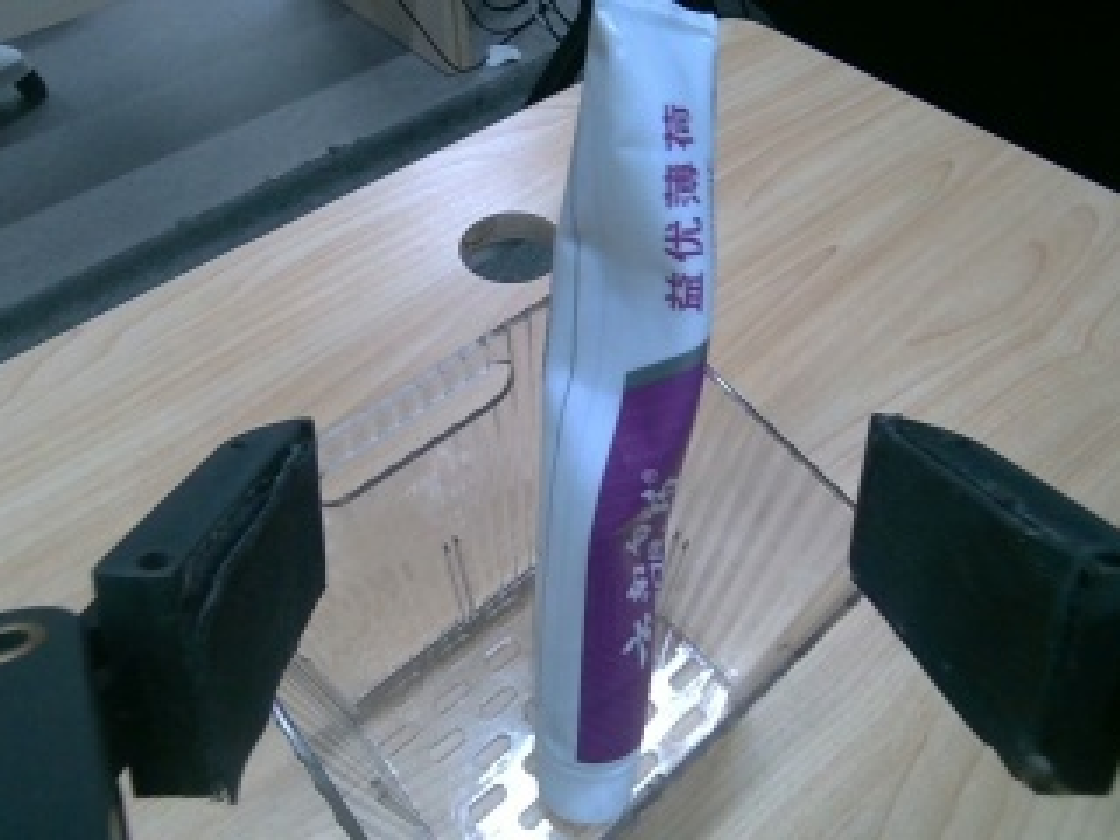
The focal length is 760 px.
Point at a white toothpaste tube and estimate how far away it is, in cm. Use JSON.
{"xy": [638, 236], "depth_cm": 14.3}
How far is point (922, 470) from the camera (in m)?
0.087
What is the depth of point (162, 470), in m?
0.288
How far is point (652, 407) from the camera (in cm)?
15.7
